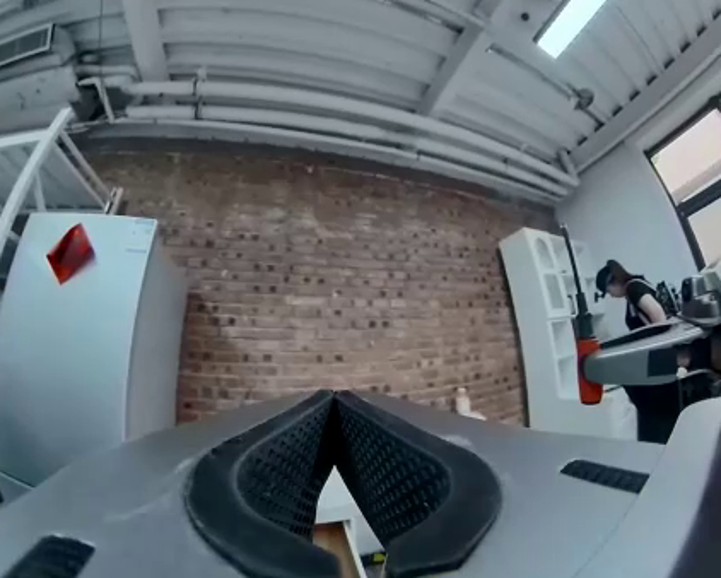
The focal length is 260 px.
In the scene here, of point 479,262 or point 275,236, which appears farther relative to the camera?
point 479,262

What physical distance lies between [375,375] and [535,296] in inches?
45.89

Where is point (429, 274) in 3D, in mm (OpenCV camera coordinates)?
(439, -88, 1626)

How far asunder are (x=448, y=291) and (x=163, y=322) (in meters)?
1.542

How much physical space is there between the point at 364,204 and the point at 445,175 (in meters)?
0.845

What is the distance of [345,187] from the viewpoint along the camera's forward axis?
1.600 m

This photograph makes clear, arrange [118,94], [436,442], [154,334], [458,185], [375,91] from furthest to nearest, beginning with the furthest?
1. [458,185]
2. [375,91]
3. [118,94]
4. [154,334]
5. [436,442]

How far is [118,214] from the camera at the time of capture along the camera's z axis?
104.9 centimetres

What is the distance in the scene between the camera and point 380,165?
1758 mm

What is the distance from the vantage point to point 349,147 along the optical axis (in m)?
1.651

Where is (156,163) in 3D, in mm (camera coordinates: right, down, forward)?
(-1265, -774, 1195)

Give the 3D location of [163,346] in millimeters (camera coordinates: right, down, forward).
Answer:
(-710, 227, 776)

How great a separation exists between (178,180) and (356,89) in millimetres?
1341

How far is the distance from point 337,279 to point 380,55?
144.8 centimetres

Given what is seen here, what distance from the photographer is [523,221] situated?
7.095 feet

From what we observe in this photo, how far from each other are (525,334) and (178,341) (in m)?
2.036

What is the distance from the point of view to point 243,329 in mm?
1172

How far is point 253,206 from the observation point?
4.432 feet

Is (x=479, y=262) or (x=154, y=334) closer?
(x=154, y=334)

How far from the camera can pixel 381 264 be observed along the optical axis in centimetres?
153.0

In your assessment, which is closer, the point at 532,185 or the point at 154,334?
the point at 154,334

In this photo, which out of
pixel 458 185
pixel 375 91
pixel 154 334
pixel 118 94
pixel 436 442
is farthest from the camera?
pixel 458 185

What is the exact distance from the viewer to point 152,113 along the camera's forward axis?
3.332 feet
